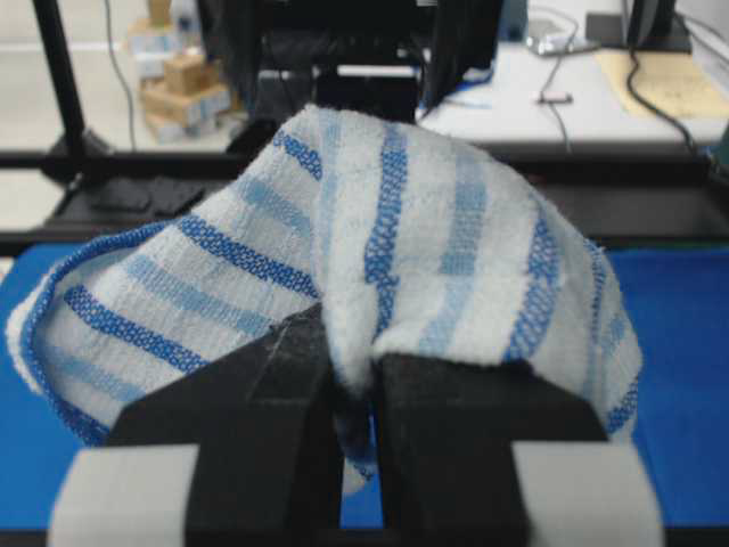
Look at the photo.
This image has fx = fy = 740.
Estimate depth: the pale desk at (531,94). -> About 108 cm from the camera.
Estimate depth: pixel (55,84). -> About 77 cm from the camera.
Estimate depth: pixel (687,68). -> About 115 cm from the camera.
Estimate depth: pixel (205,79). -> About 297 cm from the camera.
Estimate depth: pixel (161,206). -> About 76 cm from the camera.
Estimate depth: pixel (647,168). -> About 80 cm from the camera.
